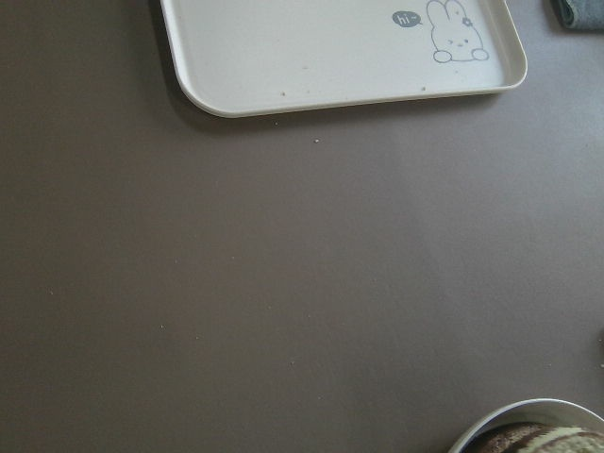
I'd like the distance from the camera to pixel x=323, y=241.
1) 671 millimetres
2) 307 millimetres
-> 2
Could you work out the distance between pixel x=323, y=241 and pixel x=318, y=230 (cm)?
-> 0.8 centimetres
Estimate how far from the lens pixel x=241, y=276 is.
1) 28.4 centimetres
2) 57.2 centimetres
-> 1
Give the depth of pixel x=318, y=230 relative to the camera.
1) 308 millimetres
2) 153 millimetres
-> 1
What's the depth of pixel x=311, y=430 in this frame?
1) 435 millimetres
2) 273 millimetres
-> 2
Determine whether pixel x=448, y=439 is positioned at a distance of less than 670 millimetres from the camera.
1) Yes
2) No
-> 1
